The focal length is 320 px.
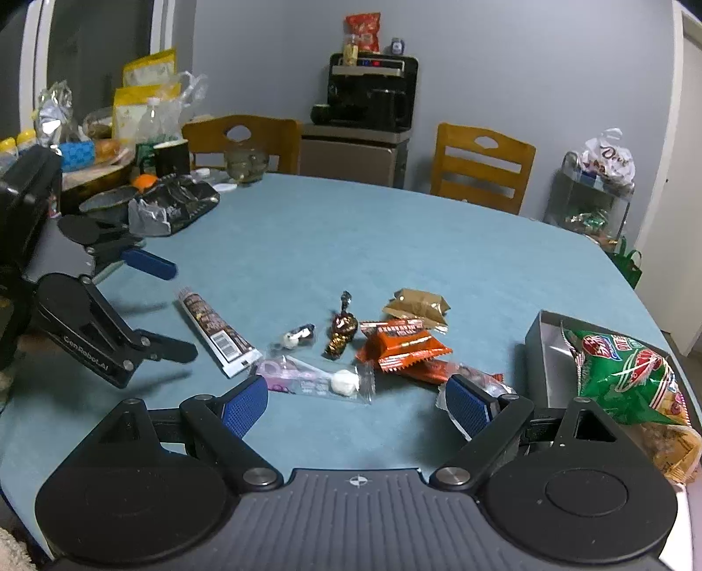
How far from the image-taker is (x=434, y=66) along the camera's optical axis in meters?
1.222

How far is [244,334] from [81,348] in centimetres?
17.7

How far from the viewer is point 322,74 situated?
139.9 centimetres

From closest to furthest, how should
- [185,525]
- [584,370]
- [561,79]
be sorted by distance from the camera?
[185,525] → [584,370] → [561,79]

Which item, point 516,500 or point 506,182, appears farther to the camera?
point 506,182

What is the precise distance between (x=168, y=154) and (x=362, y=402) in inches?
26.79

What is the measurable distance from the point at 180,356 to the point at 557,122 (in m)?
1.676

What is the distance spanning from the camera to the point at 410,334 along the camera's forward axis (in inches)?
10.34

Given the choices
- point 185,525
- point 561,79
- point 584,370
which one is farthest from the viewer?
point 561,79

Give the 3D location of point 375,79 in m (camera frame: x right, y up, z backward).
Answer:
(0.069, 1.012, -1.243)

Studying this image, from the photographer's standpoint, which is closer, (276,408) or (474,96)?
(276,408)

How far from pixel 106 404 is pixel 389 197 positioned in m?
0.632

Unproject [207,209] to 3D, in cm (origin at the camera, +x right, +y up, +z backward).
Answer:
(-29.3, 17.8, -56.6)

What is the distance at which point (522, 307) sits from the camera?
1.235ft

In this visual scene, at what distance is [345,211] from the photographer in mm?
592

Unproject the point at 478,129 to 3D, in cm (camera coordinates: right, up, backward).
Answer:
(50.7, 74.5, -121.0)

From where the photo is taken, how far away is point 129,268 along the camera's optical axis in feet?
1.306

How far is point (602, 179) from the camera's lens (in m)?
1.031

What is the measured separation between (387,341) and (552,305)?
269mm

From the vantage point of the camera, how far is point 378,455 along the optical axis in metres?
0.212

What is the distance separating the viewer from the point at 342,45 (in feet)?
4.205

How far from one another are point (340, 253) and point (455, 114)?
1.281 metres
